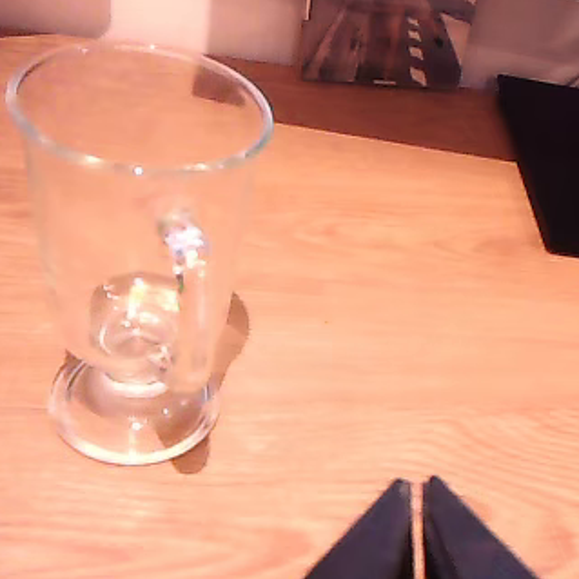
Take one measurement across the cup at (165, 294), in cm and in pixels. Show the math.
True size ≈ 12.5 cm
Edges: (131, 45), (186, 448)
Size in pixels = √((186 - 131)² + (448 - 45)²) = 407 px
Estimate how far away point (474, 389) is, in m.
0.320
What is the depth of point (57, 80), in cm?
20.8
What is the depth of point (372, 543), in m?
0.107
